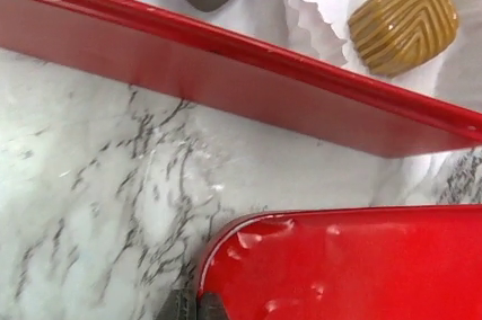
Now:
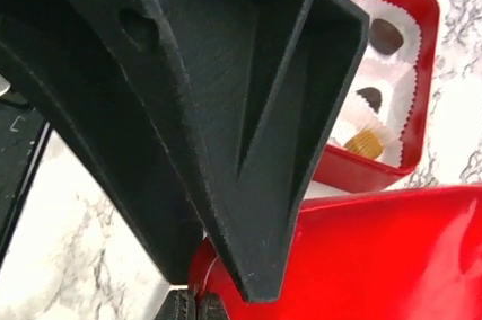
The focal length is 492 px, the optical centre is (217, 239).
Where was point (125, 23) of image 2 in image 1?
moved
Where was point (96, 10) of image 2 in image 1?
moved
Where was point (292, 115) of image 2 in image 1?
moved
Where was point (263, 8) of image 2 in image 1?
out of view
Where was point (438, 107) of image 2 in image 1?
out of view
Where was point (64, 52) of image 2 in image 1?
out of view
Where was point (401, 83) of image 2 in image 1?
out of view
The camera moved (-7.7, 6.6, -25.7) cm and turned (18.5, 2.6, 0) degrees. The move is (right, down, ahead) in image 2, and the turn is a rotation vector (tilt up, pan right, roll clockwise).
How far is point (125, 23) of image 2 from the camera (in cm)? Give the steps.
In image 1: it moved, so can't triangulate
Depth ≈ 9.1 cm
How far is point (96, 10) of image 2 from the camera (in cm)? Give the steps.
In image 1: it moved, so can't triangulate
Depth ≈ 9.1 cm
